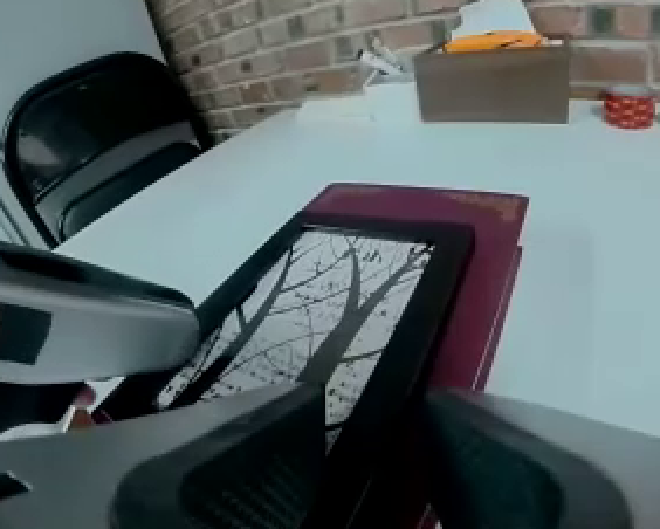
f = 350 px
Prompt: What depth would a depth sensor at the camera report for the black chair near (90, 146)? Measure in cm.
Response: 65.0 centimetres.

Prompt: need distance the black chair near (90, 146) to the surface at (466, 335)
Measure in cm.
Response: 80.2 centimetres.

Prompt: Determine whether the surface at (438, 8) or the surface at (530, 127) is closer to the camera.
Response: The surface at (530, 127).

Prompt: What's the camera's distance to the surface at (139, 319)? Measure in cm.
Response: 12.5 centimetres.

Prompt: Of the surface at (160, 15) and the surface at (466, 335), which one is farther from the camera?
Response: The surface at (160, 15).

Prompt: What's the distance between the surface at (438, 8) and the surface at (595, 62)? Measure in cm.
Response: 25.2 centimetres.

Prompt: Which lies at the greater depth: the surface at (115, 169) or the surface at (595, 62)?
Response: The surface at (115, 169).

